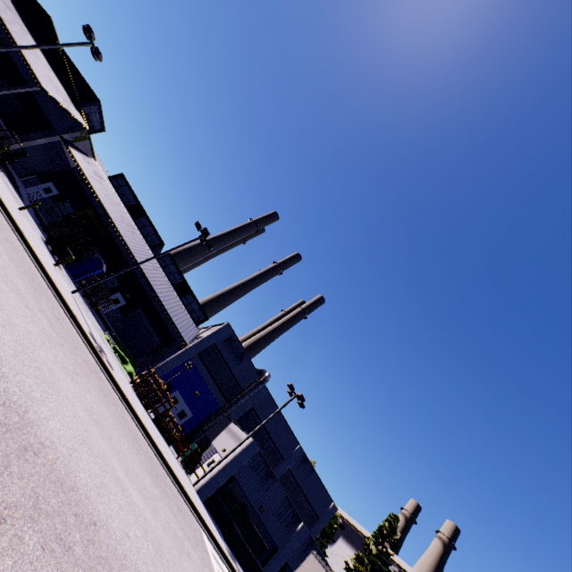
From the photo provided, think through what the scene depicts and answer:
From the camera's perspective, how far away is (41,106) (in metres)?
27.8

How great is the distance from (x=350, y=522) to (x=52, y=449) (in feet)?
203

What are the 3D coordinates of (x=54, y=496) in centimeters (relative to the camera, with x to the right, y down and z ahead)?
(-373, 338, 459)

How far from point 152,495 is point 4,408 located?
24.8 ft

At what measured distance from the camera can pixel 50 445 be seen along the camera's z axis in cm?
542

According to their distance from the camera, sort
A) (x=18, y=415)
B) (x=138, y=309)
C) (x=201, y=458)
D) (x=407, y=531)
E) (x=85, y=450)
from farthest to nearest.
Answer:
(x=407, y=531) > (x=138, y=309) > (x=201, y=458) > (x=85, y=450) > (x=18, y=415)

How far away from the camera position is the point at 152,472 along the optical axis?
12.1 metres

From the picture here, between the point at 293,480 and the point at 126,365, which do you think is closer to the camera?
the point at 126,365

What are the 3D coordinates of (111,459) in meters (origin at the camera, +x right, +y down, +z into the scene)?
(-5.00, 4.97, 8.18)

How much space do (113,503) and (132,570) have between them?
59.0 inches

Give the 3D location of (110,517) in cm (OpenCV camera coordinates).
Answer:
(-370, 488, 602)

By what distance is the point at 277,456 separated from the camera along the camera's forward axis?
102ft

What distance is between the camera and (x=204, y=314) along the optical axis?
132 feet

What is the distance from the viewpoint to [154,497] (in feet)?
33.2

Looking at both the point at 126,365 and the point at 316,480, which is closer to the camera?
the point at 126,365

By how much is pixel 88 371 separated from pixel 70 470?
7.51 metres

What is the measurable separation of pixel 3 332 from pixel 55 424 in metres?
2.36

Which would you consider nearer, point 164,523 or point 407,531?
point 164,523

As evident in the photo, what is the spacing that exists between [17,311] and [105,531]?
20.4 ft

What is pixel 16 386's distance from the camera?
18.1 feet

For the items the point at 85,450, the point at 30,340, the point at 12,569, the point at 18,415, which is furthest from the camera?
the point at 30,340

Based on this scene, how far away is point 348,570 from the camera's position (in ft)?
92.3

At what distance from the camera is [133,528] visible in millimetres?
6836
